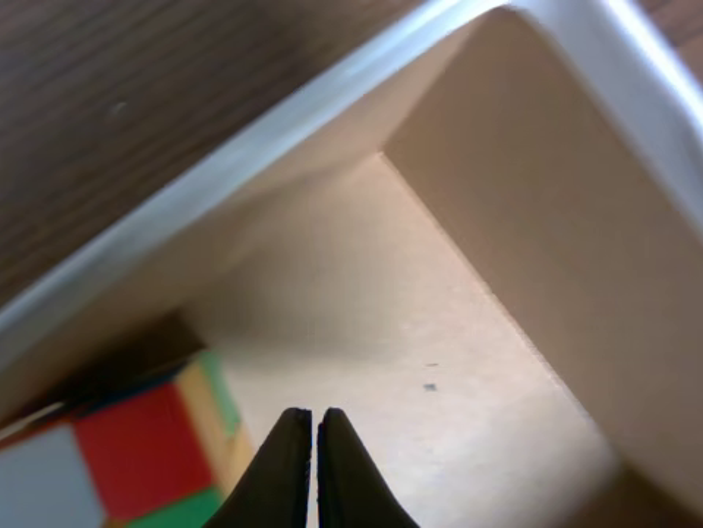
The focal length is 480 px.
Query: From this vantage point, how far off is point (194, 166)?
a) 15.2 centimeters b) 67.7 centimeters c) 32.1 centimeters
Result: a
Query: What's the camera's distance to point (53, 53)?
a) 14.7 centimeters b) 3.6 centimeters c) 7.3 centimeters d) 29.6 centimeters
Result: a
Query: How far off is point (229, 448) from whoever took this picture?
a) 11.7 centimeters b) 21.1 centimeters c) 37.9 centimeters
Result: a
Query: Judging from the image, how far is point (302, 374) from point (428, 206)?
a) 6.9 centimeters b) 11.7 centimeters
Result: a
